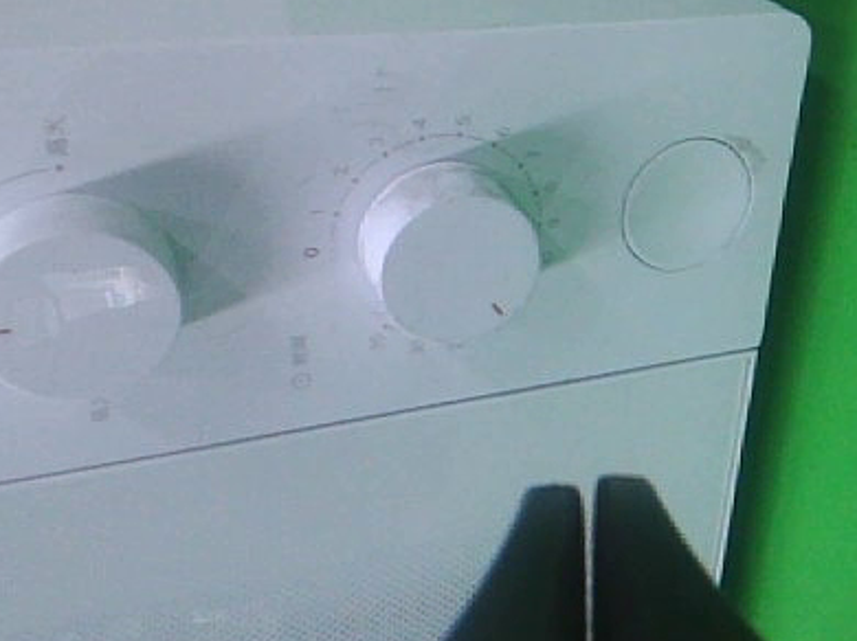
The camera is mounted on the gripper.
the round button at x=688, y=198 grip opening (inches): 1.3
